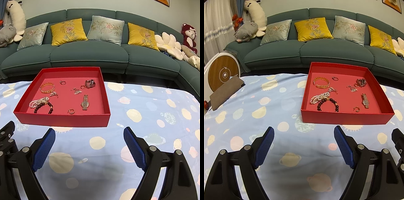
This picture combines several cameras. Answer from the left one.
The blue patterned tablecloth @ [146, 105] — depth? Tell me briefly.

Approximately 12.3 inches.

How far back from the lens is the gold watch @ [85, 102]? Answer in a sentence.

It's roughly 11.3 inches from the lens.

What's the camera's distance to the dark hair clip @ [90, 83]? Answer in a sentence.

The depth is 14.0 inches.

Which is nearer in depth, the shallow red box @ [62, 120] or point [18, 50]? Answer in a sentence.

That would be the shallow red box @ [62, 120].

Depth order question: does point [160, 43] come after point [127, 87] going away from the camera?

yes

